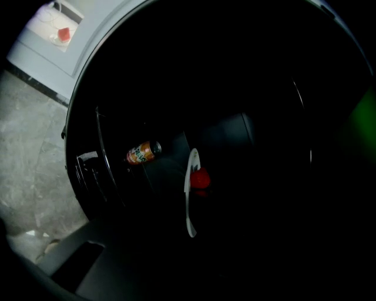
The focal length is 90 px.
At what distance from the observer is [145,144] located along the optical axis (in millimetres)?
254

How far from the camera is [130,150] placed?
271 millimetres

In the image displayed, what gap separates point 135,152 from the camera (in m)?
0.261

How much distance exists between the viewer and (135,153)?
0.262 meters

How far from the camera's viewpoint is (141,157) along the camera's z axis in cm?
25.8
